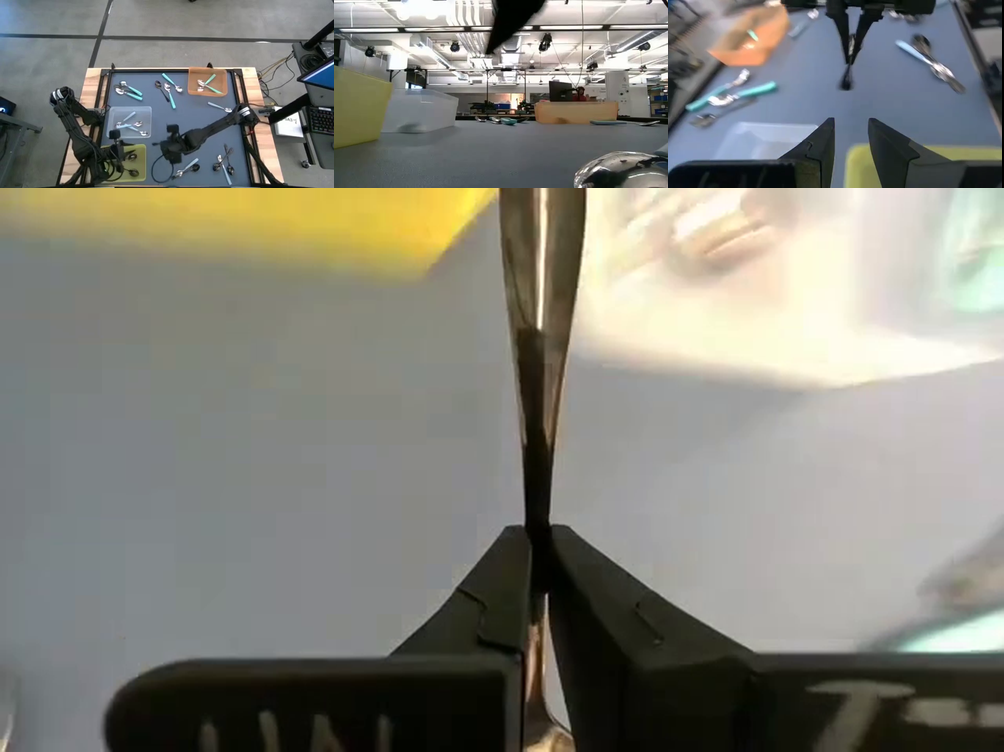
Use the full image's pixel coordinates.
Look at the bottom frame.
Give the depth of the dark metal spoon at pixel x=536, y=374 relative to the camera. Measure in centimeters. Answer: about 9.7cm
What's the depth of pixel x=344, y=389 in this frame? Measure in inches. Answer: about 8.3in
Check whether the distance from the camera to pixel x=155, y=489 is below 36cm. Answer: yep
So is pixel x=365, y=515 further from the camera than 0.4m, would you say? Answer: nope
